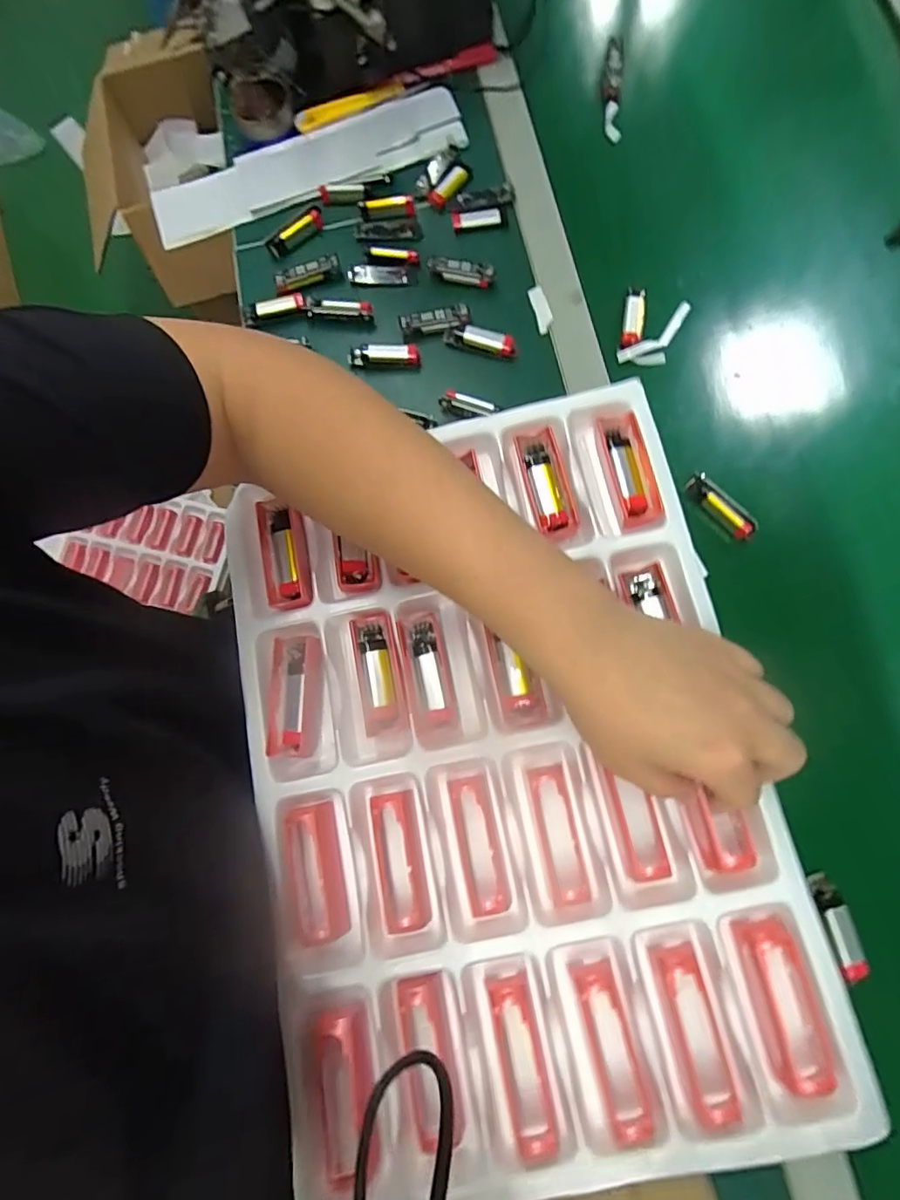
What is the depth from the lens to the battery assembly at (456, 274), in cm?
52.7
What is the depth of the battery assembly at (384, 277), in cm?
53.8
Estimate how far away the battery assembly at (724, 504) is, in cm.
45.9
